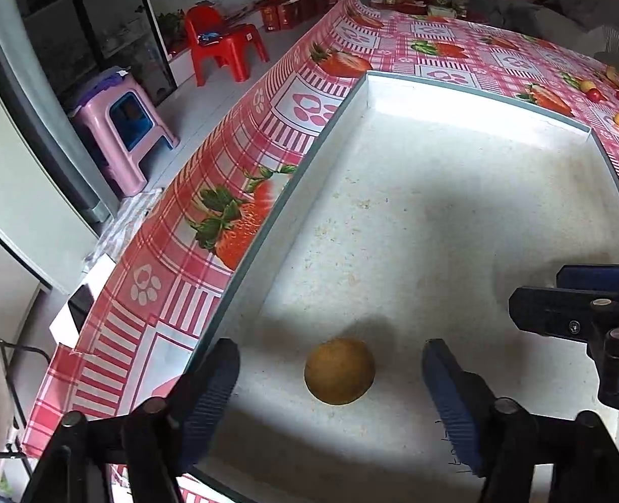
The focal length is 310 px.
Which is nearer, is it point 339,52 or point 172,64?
point 339,52

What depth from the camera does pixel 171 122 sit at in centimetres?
146.2

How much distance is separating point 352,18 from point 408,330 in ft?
1.69

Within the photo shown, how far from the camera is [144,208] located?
3.512 feet

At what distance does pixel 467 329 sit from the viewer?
0.13 meters

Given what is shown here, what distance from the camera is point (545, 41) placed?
1.386 feet

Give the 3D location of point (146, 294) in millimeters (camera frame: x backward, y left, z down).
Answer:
(-129, 75, 19)

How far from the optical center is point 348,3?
0.42 meters

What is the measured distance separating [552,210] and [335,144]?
0.512 ft

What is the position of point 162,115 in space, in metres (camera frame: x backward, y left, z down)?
(-1.537, 0.859, -0.789)

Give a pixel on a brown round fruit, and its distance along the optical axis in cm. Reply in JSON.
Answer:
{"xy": [338, 372], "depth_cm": 10.3}

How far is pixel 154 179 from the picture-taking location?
46.18 inches

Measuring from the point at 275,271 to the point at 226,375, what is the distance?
0.07m

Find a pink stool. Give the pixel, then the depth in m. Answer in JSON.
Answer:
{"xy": [123, 128], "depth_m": 1.059}

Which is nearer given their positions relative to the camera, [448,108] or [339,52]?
[448,108]

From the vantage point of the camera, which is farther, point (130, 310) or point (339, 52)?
point (339, 52)

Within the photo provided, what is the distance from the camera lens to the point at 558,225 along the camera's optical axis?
6.04 inches

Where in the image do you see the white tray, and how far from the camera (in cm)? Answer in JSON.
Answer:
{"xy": [428, 90], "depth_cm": 21.8}

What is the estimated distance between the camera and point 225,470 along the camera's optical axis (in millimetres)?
101

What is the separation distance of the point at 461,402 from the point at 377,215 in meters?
0.12
